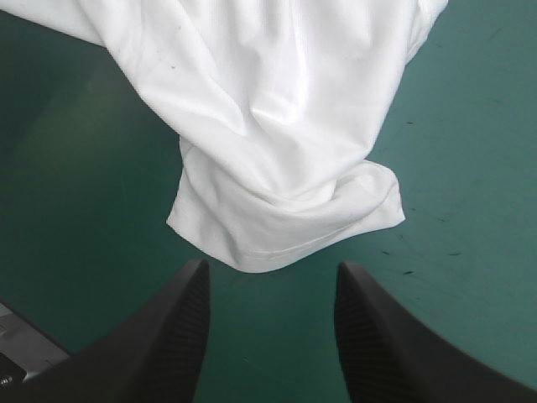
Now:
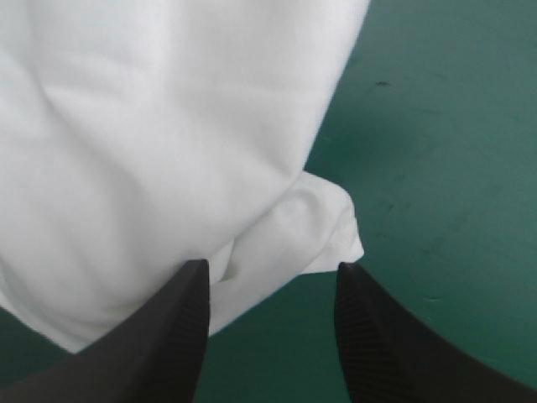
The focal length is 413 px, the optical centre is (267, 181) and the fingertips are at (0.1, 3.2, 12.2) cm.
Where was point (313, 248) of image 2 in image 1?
[377, 199]
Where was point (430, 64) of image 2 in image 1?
[433, 113]
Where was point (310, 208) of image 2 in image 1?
[375, 179]
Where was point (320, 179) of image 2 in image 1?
[379, 164]
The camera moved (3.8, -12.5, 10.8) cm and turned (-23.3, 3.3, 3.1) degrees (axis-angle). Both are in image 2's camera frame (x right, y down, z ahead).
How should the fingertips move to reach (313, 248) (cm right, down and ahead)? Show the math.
In image 1: (377, 199)
Lens distortion: small
Without the rotation = (377, 199) rotated by (23.3, -3.3, -3.1) degrees = (355, 19)
Shift in y = 19 - 248 = -229 px
Pixels from centre = 19 - 181 = -162 px
Depth = (focal length · move down - pixels from centre · move ahead) / shift = (413 · (-12.5) - (-162) · 10.8) / (-229) = (-5162.5 - (-1749.6)) / (-229) = -3412.9 / (-229) = 14.9 cm
Right of the camera = (x - centre x) · depth / focal length = (313 - 267) · 14.9 / 413 = 1.7 cm
Down from the camera = (y - centre y) · depth / focal length = (248 - 181) · 14.9 / 413 = 2.4 cm
From the fingertips = (right, down, depth) - fingertips = (1.7, 2.4, 14.9) - (0.1, 3.2, 12.2) = (1.6, -0.8, 2.7) cm
If I closed now, would that point be between the fingertips? no
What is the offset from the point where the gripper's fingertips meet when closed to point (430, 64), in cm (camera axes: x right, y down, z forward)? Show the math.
In image 1: (433, 113)
Lens distortion: small
Without the rotation = (433, 113) rotated by (23.3, -3.3, -3.1) degrees = (422, -90)
Shift in y = -90 - 64 = -154 px
Pixels from centre = -90 - 181 = -271 px
Depth = (focal length · move down - pixels from centre · move ahead) / shift = (413 · (-12.5) - (-271) · 10.8) / (-154) = (-5162.5 - (-2926.8)) / (-154) = -2235.7 / (-154) = 14.5 cm
Right of the camera = (x - centre x) · depth / focal length = (430 - 267) · 14.5 / 413 = 5.7 cm
Down from the camera = (y - centre y) · depth / focal length = (64 - 181) · 14.5 / 413 = -4.1 cm
From the fingertips = (right, down, depth) - fingertips = (5.7, -4.1, 14.5) - (0.1, 3.2, 12.2) = (5.6, -7.3, 2.3) cm
If I closed now, would that point be between the fingertips? no
